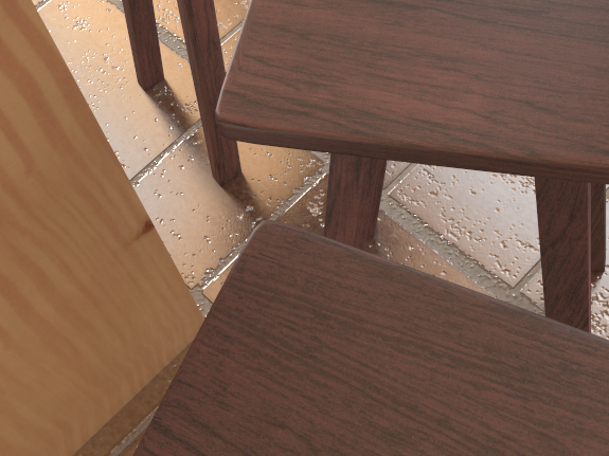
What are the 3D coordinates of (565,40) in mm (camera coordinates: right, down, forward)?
(232, -168, 851)

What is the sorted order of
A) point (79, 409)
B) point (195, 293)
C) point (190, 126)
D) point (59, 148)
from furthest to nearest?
point (190, 126), point (195, 293), point (79, 409), point (59, 148)

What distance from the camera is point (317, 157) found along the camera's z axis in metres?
1.84

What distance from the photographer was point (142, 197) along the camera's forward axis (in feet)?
6.05

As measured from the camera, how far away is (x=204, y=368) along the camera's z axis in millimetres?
745

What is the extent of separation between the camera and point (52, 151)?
43.2 inches

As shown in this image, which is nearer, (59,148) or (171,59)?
(59,148)

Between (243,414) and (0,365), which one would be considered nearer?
(243,414)

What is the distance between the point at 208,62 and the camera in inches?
62.1

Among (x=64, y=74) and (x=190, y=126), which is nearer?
(x=64, y=74)

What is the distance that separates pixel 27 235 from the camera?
1.16 meters

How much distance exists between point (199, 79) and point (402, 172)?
1.46 feet

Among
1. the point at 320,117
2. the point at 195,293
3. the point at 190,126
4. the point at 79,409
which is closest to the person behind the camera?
the point at 320,117

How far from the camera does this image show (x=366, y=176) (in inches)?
40.7

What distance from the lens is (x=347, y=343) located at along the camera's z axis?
2.43ft

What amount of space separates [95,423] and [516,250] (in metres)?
0.79

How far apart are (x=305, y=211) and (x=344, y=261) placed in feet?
3.33

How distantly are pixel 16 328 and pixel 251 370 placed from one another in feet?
2.06

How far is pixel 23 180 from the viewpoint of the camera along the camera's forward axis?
3.57 ft

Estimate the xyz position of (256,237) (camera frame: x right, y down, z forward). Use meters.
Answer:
(-0.04, 0.01, 0.79)

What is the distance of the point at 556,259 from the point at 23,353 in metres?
0.73

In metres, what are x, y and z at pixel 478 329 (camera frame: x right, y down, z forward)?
(0.13, 0.08, 0.73)

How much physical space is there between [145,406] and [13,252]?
0.57 meters
